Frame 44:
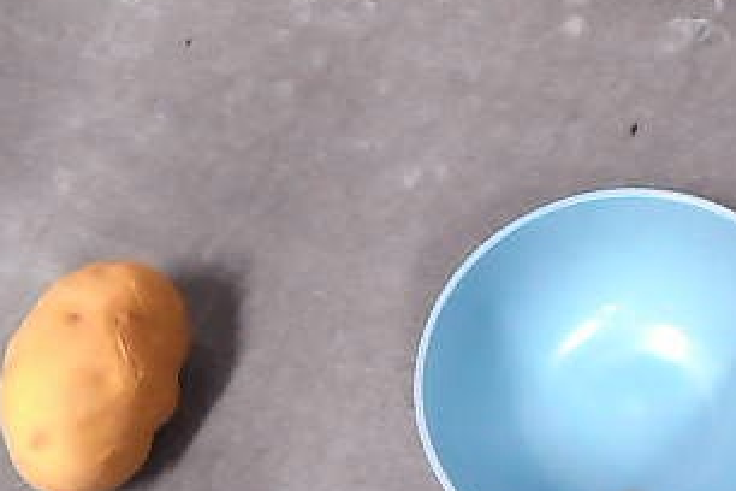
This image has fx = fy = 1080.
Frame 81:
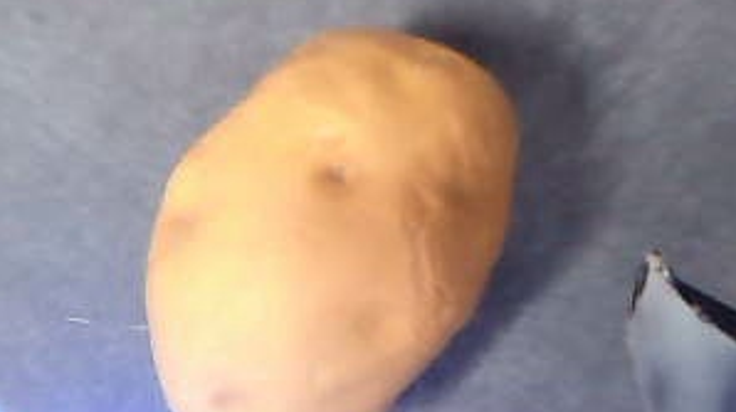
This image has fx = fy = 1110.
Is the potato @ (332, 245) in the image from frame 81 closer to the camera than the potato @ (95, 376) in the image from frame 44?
Yes.
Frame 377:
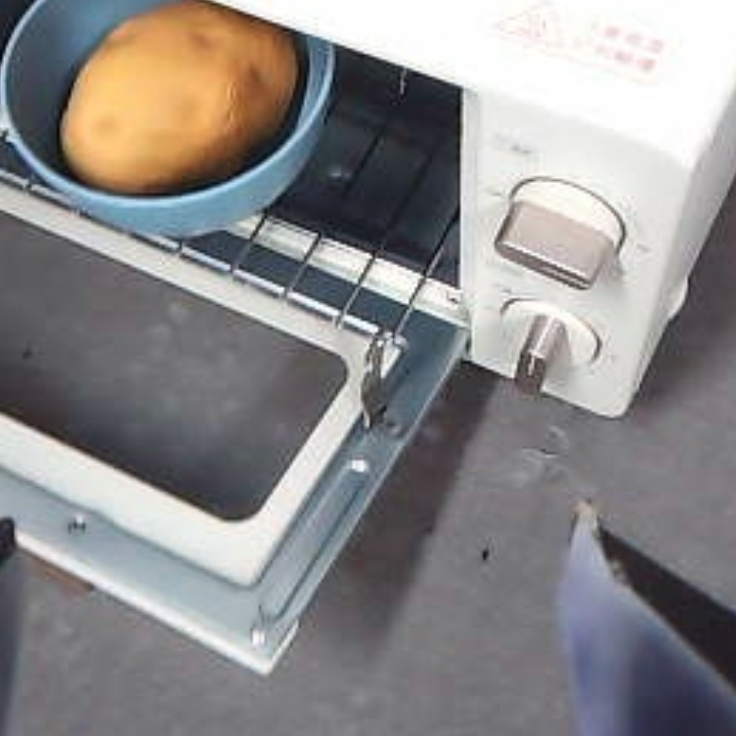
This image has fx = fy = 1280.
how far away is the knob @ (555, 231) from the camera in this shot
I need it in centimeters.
38.6 cm.
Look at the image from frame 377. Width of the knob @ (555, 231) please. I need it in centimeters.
3.5 cm.
